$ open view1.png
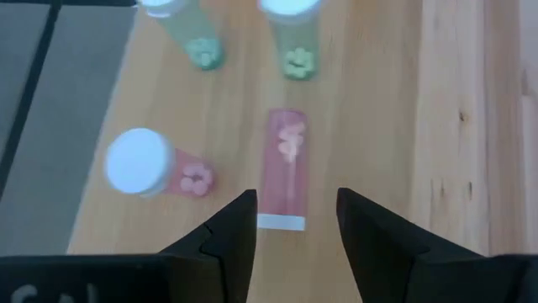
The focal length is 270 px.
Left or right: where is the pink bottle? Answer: Left.
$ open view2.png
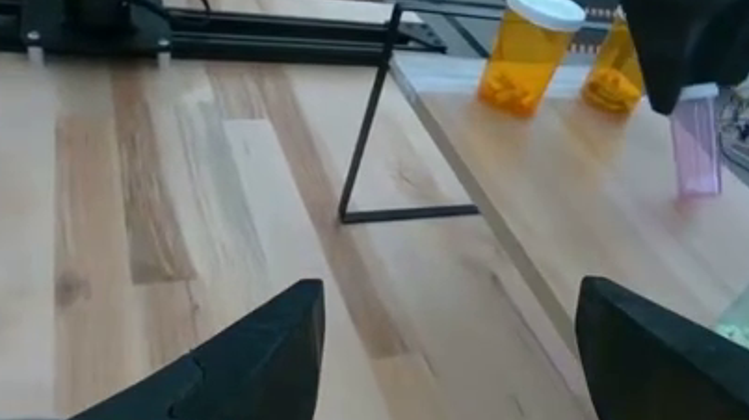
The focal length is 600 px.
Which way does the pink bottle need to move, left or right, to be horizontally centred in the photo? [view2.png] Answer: Left.
